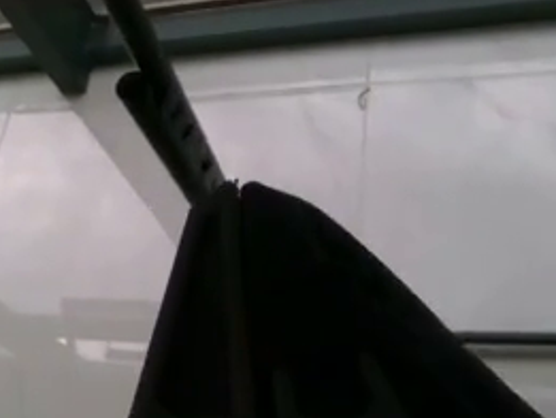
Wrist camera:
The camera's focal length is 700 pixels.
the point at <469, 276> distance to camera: 1.160 meters
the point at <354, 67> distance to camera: 1.406 meters
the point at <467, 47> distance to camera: 1.374 meters
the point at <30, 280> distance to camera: 1.308 meters
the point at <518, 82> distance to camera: 1.317 meters
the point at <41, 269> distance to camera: 1.318 meters
